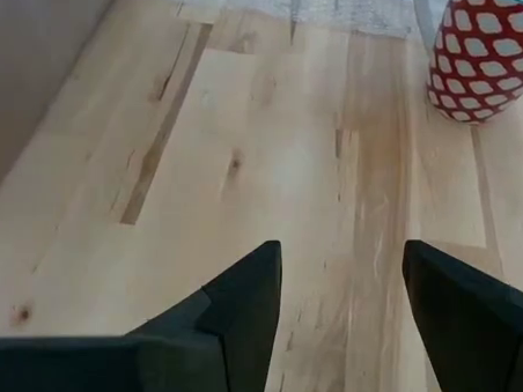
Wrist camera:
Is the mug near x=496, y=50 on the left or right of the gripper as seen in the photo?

Horizontally, the mug near x=496, y=50 is offset from the gripper to the right.

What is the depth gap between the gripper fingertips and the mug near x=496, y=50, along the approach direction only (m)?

The gripper's remaining advance to be level with the mug near x=496, y=50 is 0.147 m.

